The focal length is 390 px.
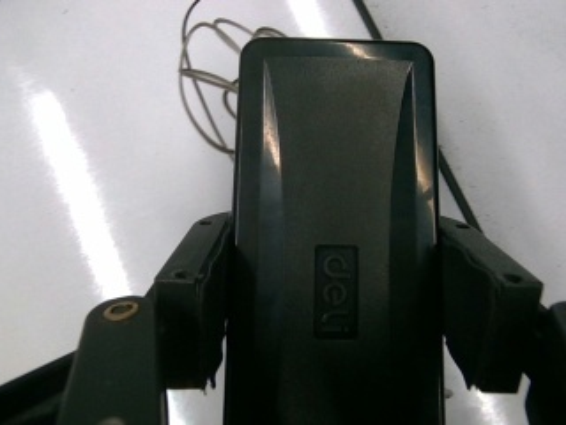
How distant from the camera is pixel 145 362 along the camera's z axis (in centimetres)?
5.1

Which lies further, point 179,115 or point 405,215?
point 179,115

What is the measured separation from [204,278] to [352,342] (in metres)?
0.032

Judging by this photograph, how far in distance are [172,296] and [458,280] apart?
0.173ft

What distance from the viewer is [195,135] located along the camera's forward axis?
0.398 feet

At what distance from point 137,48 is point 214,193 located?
0.179 ft

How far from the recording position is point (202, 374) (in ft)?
0.220

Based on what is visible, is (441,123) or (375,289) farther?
(441,123)

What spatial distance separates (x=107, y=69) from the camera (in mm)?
124

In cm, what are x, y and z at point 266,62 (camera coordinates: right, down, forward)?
(-0.4, -3.3, 8.4)

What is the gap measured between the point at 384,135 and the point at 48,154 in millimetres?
102

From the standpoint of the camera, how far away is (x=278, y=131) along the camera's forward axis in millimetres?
81

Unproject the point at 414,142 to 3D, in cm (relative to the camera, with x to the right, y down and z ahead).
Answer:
(2.8, -1.5, 8.0)

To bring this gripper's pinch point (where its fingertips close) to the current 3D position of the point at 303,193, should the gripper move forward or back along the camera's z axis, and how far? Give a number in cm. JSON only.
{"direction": "back", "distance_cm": 3.3}

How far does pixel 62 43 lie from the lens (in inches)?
4.90

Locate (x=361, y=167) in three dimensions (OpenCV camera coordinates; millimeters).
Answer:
(16, -9, 80)

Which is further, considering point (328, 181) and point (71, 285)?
point (71, 285)

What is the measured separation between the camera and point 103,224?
0.383 ft

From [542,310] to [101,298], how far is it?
0.110m

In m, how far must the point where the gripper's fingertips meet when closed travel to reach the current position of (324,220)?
0.035

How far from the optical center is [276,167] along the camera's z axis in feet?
0.263

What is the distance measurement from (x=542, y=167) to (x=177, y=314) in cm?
12.7

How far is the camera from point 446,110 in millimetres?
129

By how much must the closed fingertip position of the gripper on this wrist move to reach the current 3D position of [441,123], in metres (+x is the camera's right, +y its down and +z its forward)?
(0.043, -0.039, 0.016)

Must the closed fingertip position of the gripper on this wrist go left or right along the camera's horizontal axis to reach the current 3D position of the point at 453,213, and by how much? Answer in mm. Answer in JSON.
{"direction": "right", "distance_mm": 44}
